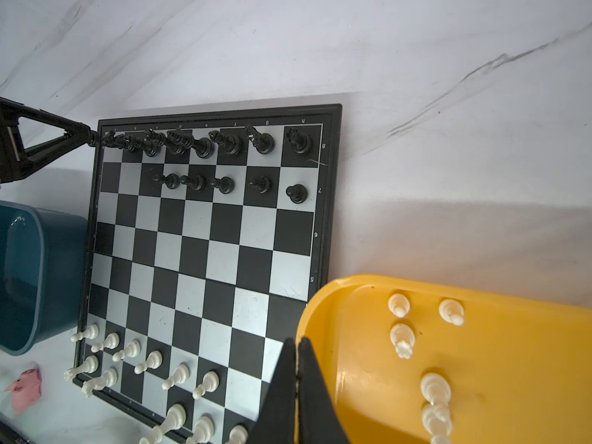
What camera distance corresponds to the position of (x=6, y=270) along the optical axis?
413mm

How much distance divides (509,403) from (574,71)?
218mm

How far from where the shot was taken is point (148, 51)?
1.031 ft

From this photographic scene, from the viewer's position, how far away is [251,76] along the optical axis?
0.259 meters

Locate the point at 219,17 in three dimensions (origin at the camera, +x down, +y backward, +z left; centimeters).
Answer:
(-22.0, -27.5, 8.8)

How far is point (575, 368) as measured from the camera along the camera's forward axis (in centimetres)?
16.6

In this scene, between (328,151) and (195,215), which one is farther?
(195,215)

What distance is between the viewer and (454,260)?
0.633 ft

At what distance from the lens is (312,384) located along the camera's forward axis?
7.1cm

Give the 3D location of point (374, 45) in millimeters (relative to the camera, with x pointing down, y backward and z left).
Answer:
(-147, -214, -70)

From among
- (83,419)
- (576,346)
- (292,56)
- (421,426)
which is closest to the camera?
(576,346)

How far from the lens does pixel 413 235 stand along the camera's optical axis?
0.203 meters

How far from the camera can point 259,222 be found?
230mm

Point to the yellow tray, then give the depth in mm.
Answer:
(544, 365), 172 mm

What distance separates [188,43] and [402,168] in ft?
0.930

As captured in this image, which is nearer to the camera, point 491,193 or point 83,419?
point 491,193

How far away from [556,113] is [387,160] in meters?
0.113

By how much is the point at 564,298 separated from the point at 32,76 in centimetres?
73.8
